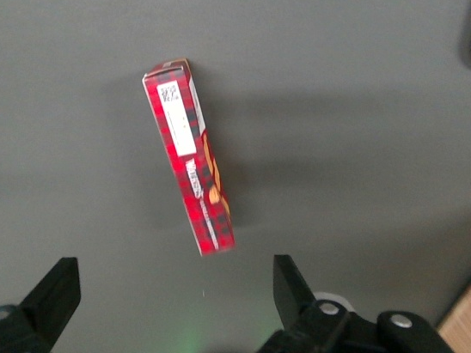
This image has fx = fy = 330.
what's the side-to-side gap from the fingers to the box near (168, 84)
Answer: 16 mm left to line up with the box.
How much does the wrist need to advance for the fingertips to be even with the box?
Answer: Something like 178 mm.
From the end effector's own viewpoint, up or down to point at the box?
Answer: Needs to go up.
